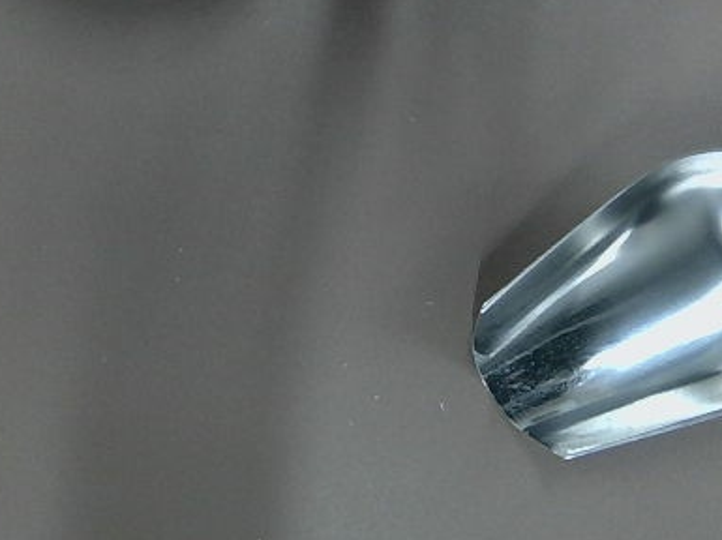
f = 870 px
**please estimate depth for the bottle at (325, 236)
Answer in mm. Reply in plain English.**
No bottle in view, so I can't say.

